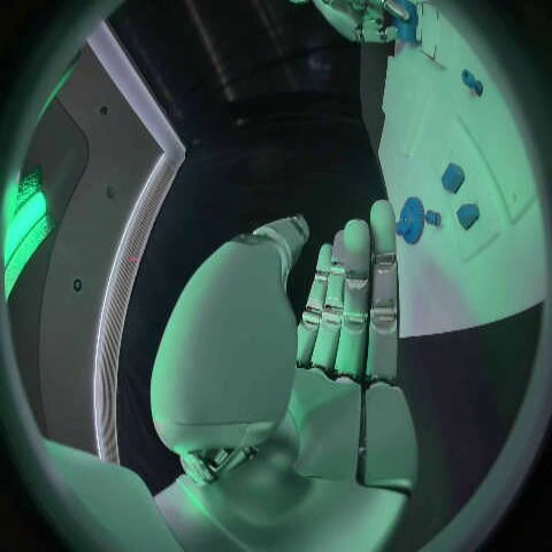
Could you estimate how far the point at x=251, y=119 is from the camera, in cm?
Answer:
104.9
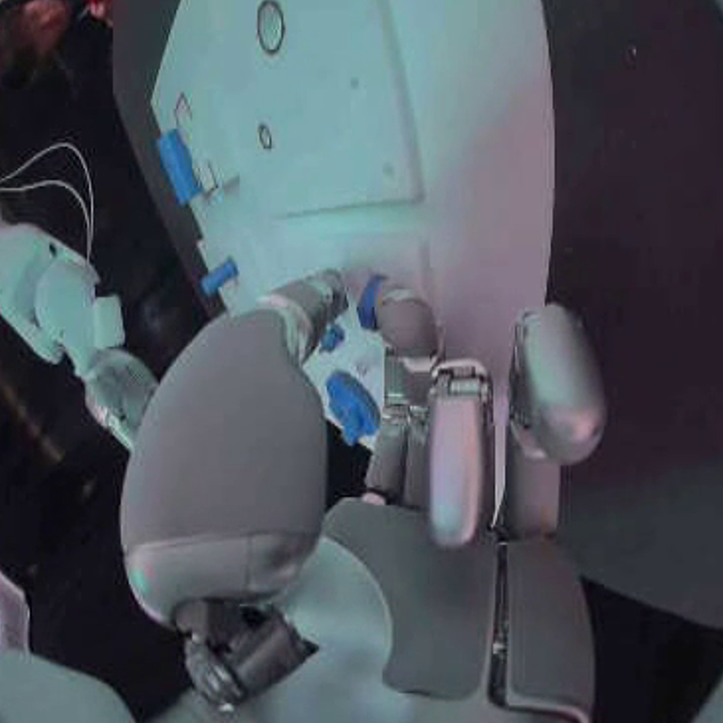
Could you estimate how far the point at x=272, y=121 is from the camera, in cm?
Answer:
11.6
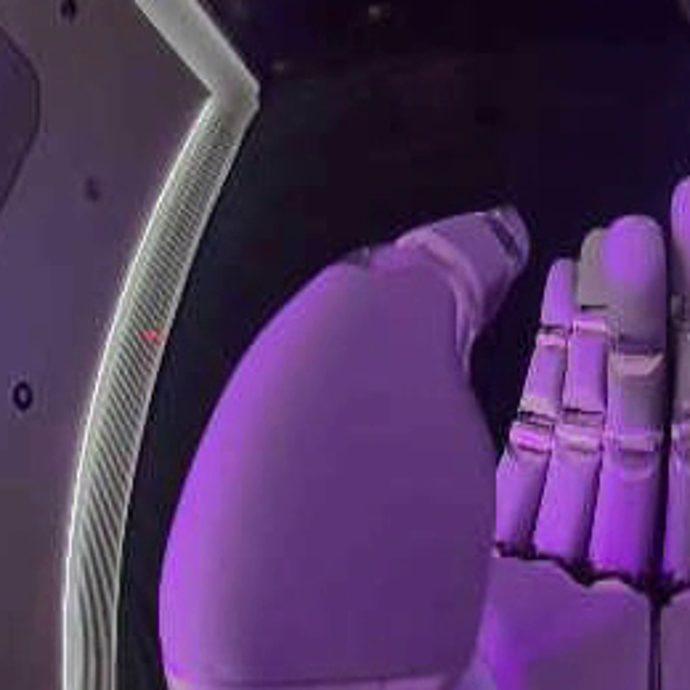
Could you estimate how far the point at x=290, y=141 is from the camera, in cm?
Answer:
128.2
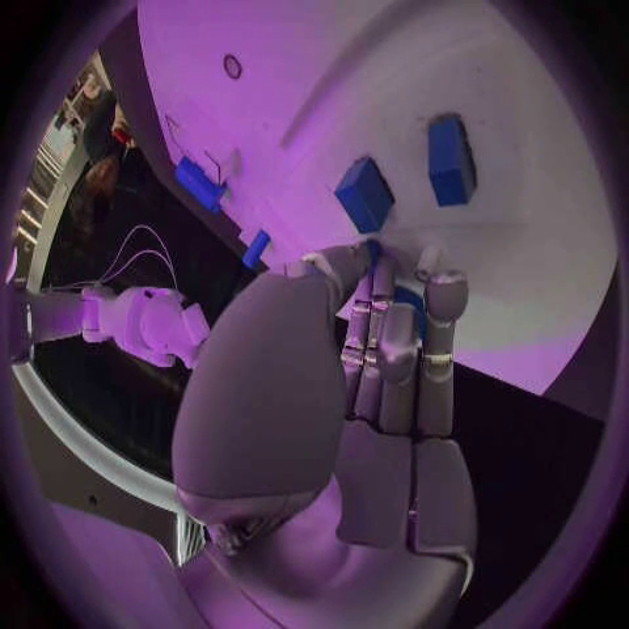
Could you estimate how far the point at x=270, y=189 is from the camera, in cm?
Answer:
12.8
